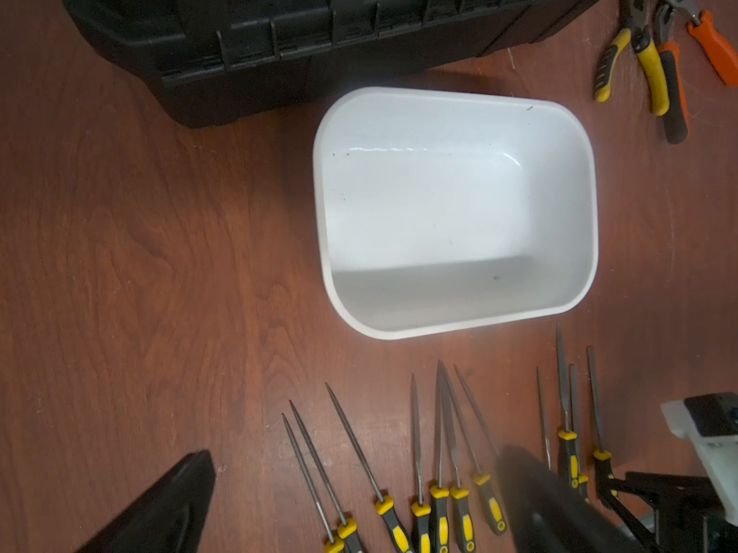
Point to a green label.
not found
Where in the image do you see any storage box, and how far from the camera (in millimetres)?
column 450, row 297, 298 mm
